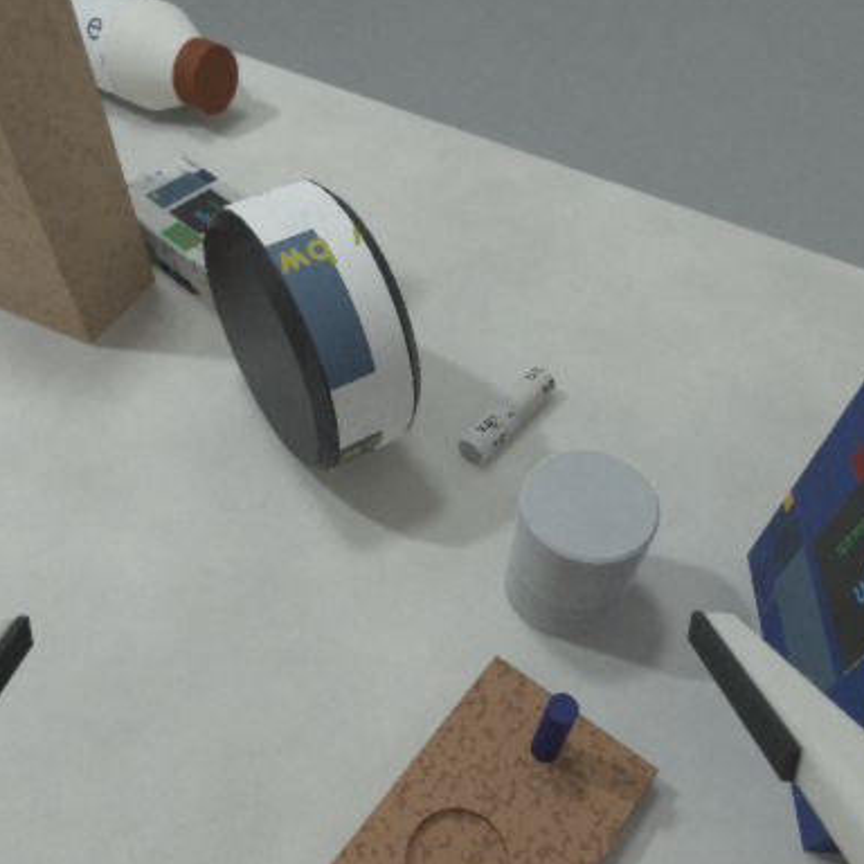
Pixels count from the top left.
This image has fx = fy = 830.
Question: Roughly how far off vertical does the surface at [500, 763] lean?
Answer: 90 deg

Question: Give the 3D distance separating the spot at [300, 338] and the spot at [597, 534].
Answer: 4 inches

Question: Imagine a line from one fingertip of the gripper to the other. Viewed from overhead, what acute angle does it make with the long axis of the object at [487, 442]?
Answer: 49 deg

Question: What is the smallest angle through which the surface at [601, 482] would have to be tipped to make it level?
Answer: 0 deg

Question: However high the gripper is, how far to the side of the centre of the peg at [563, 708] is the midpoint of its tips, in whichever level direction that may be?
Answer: 2 inches

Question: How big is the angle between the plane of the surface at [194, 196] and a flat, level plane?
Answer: 0 deg

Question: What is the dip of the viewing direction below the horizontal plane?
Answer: 51 deg

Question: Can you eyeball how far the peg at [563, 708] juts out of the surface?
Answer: 1 inch

